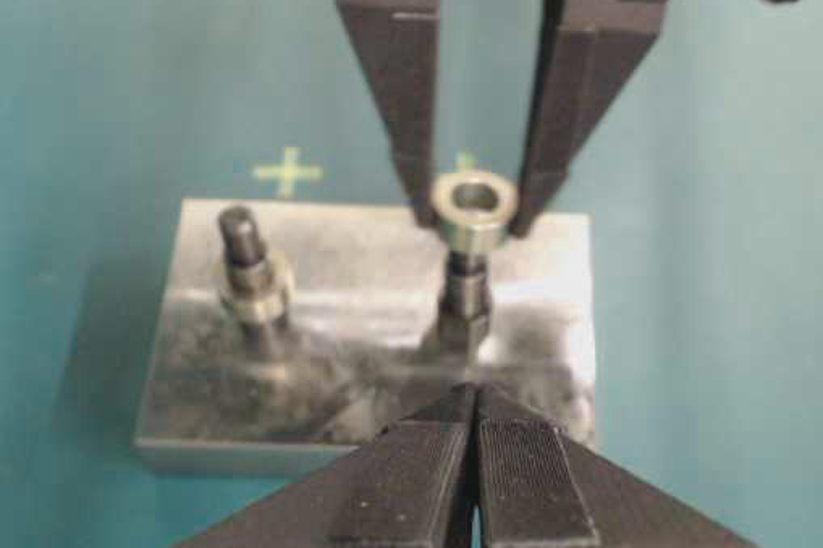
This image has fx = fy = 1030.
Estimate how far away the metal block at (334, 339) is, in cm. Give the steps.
Physical size ≈ 14.5 cm
Edge pixels: (157, 335), (593, 347)
Size in the image = sqrt((593 - 157)^2 + (347 - 335)^2) = 436 px
Depth = focal length * physical size / size in the image = 1030 * 14.5 / 436 = 34.3 cm
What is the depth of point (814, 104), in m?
0.430
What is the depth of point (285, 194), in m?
0.398
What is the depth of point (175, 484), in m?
0.339
